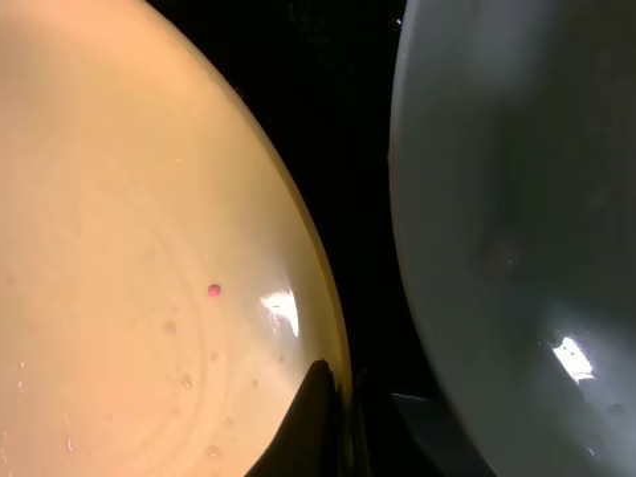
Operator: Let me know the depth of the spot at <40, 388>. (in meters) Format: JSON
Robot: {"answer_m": 0.128}
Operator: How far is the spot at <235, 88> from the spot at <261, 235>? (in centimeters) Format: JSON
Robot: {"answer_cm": 3.4}
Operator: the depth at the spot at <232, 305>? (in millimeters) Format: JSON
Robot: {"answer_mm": 107}
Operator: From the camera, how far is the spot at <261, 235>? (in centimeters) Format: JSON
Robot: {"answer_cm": 9.7}
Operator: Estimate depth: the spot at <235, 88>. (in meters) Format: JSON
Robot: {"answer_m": 0.097}
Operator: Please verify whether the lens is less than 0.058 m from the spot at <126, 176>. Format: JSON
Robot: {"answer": false}
